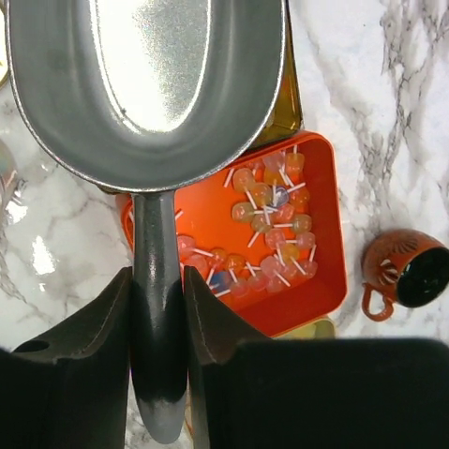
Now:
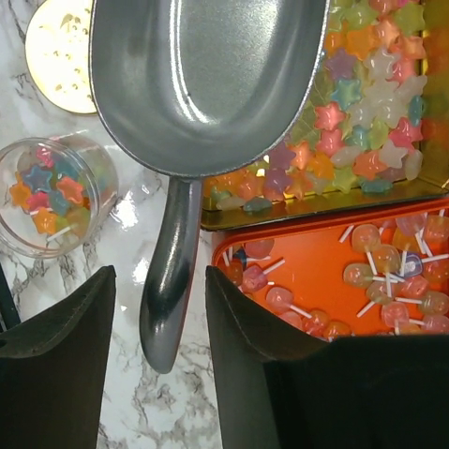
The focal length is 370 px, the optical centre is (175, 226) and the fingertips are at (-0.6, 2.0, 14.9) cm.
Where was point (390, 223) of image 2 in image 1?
[259, 164]
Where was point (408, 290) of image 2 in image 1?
[281, 216]
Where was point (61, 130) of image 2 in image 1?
out of view
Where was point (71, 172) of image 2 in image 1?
out of view
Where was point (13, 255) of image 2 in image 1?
out of view
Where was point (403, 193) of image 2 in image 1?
[265, 138]
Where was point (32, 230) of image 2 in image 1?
out of view
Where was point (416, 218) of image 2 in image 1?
[277, 157]
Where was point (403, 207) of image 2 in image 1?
[266, 148]
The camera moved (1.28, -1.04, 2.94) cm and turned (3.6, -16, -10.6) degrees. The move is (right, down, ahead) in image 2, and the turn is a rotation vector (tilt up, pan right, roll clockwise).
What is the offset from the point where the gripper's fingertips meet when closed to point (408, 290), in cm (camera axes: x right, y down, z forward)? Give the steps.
Same point in image 1: (281, 216)
Lens distortion: small
Without the rotation = (281, 216) rotated by (-3.6, 16, 10.6) degrees = (404, 272)
Shift in y = 272 − 290 = -18 px
Pixels from centre = 272 − 226 = 46 px
Depth = (focal length × move down − pixels from centre × move ahead) / shift = (370 × (-1.04) − 46 × 2.94) / (-18) = (-384.8 − 135.24) / (-18) = -520.04 / (-18) = 28.9 cm
Right of the camera ≈ 18.5 cm
Down from the camera ≈ 5.0 cm
Offset = (right, down, depth) − fingertips = (18.5, 5.0, 28.9) − (-0.6, 2.0, 14.9) = (19.1, 3.0, 14.0) cm
Between the fingers? no
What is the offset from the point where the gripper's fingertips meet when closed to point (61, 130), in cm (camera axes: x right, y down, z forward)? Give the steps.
Same point in image 1: out of view, so can't triangulate
Depth by eye ≈ 29.2 cm
Right of the camera = (x − centre x) × depth / focal length = (61 − 175) × 29.2 / 370 = -9.0 cm
Down from the camera = (y − centre y) × depth / focal length = (130 − 226) × 29.2 / 370 = -7.6 cm
Offset = (right, down, depth) − fingertips = (-9.0, -7.6, 29.2) − (-0.6, 2.0, 14.9) = (-8.4, -9.6, 14.3) cm
Between the fingers? no
